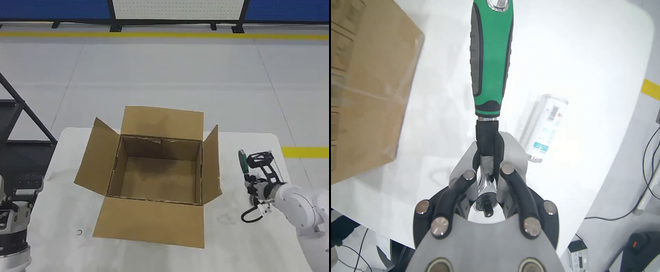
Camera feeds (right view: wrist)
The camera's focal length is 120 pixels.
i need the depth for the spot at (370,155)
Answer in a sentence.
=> In this image, the depth of the spot at (370,155) is roughly 17.9 cm.
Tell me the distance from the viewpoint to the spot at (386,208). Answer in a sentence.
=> Looking through the camera, the spot at (386,208) is about 25.5 cm away.
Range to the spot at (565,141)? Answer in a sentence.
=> The photo places the spot at (565,141) at a depth of 20.7 cm.
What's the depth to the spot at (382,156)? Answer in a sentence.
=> The z-distance from the camera to the spot at (382,156) is 20.6 cm.
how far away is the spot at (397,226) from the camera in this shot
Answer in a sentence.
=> The camera sees the spot at (397,226) at a depth of 25.8 cm.
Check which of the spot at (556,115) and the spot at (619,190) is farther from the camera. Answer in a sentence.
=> Between the spot at (556,115) and the spot at (619,190), the more distant from the lens is the spot at (619,190).
